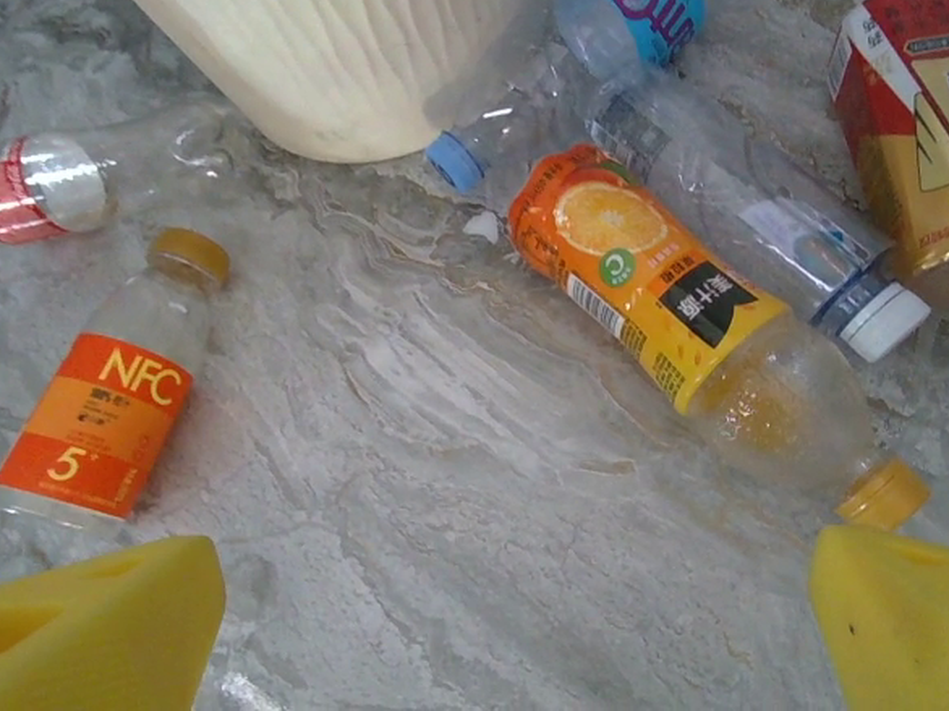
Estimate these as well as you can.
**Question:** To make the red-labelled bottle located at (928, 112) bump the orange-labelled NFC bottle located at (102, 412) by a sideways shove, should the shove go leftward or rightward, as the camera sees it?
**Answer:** leftward

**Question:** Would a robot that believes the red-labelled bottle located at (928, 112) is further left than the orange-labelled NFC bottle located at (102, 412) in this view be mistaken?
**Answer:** yes

